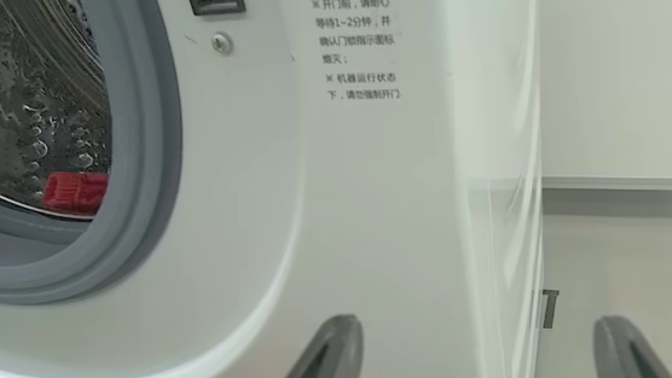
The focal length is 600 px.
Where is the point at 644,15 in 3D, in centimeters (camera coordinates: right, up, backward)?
(37.8, 21.9, -73.2)

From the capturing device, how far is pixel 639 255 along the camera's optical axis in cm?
79.7

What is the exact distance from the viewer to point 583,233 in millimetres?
885

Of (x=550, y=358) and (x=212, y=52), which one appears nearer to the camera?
(x=212, y=52)

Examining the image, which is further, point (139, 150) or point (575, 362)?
point (575, 362)

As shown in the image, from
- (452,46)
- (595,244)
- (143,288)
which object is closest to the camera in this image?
(452,46)

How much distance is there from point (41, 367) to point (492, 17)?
1.168ft

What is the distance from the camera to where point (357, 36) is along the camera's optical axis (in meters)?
0.23

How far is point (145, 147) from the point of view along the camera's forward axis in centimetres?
30.5

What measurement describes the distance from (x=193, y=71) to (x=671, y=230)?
2.618 ft

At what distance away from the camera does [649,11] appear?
72.8cm

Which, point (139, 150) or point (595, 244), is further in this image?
point (595, 244)

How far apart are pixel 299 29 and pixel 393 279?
11.1 centimetres

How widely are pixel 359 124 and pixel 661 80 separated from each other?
0.66 metres

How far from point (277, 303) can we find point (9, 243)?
0.21 metres

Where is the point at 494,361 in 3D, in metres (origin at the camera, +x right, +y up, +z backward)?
(0.086, -0.094, -0.312)

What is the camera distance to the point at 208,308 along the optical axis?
0.34 meters

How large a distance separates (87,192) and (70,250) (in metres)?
0.14

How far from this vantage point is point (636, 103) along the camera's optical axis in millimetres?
777

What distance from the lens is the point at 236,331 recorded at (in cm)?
34.0

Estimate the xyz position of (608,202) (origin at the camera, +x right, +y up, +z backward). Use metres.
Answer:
(0.454, -0.013, -0.956)

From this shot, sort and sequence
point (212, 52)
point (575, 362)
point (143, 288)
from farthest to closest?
point (575, 362), point (143, 288), point (212, 52)

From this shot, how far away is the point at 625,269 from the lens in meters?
0.77
